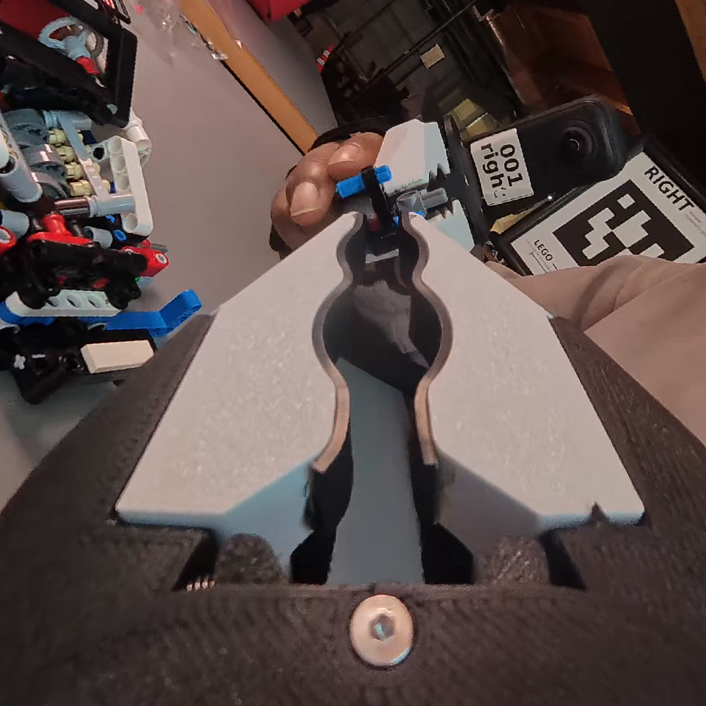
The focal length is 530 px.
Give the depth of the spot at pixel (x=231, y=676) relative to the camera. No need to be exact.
5 centimeters.
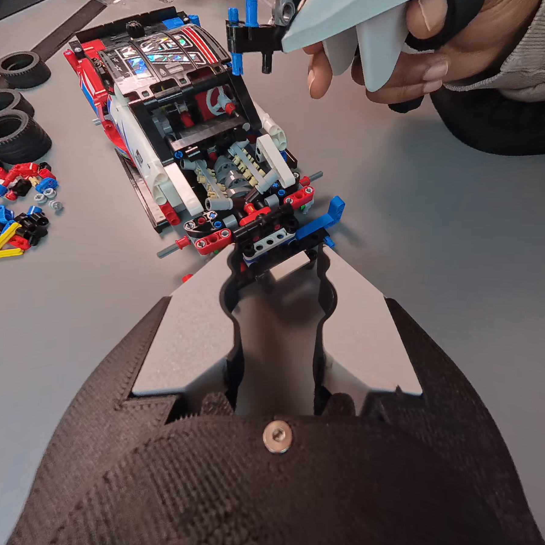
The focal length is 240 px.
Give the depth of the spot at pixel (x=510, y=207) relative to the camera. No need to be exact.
19 centimeters.
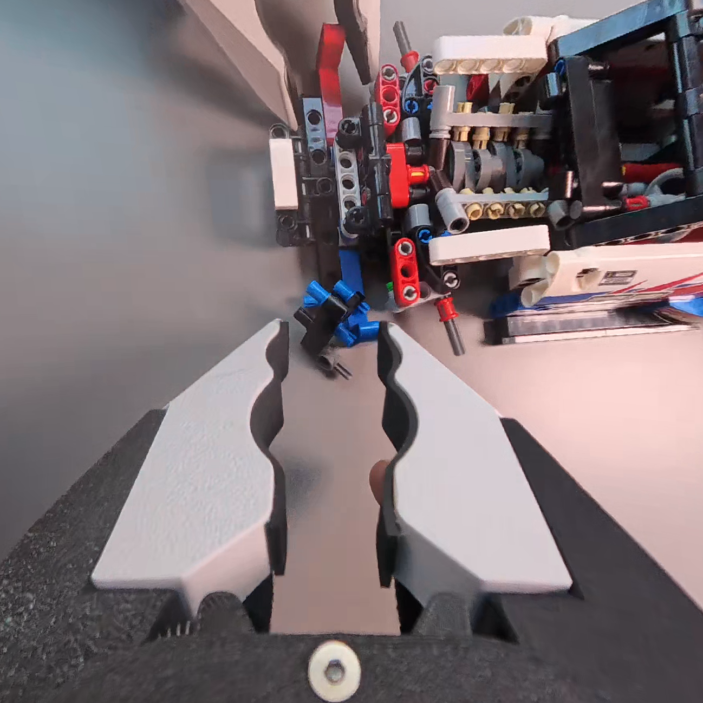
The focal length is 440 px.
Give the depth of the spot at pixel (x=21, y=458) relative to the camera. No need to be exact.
15 centimeters.
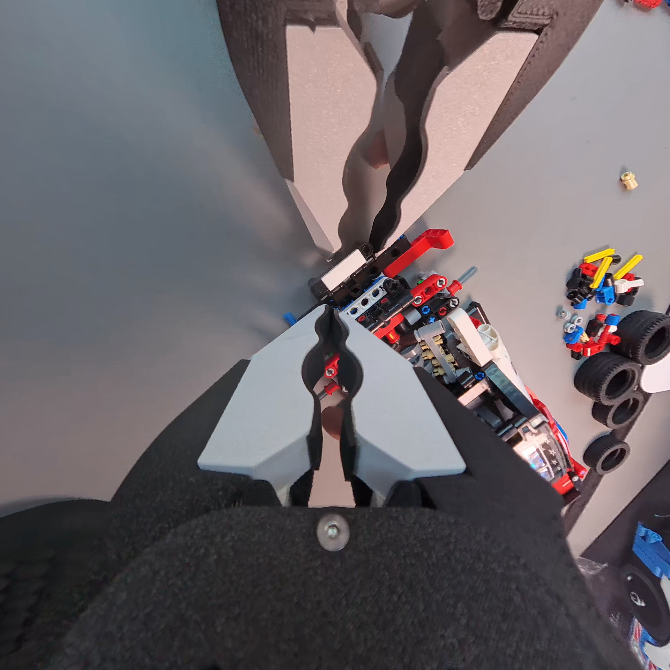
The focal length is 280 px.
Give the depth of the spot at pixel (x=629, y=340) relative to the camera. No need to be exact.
23 centimeters.
